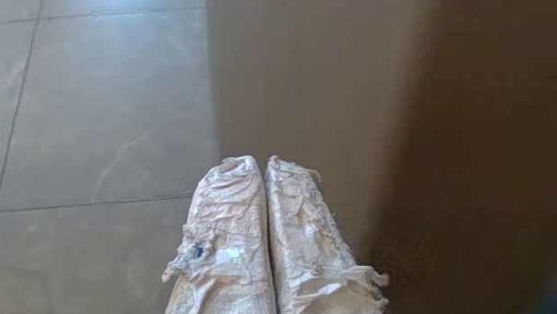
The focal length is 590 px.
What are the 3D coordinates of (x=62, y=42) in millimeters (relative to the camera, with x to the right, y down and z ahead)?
(-500, -263, 1326)

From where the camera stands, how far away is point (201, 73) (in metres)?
1.256

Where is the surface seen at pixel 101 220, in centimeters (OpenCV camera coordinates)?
(-30.1, 10.7, 95.9)

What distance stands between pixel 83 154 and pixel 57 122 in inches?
4.44

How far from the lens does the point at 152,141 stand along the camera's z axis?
110.3 cm

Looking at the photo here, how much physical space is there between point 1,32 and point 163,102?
0.484m

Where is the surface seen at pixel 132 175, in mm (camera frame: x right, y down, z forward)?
(-266, 33, 1037)

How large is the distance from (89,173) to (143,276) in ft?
0.832

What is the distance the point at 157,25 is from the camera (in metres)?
1.388

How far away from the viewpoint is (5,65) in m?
1.256

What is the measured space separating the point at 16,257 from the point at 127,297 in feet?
0.669

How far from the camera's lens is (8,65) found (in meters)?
1.256

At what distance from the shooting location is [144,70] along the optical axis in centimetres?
126.3

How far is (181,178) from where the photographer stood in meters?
1.038

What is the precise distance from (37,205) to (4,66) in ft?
1.429

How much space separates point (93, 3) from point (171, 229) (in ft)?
2.513

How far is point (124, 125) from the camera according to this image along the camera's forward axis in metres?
1.134

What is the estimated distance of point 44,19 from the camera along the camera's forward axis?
1393 mm
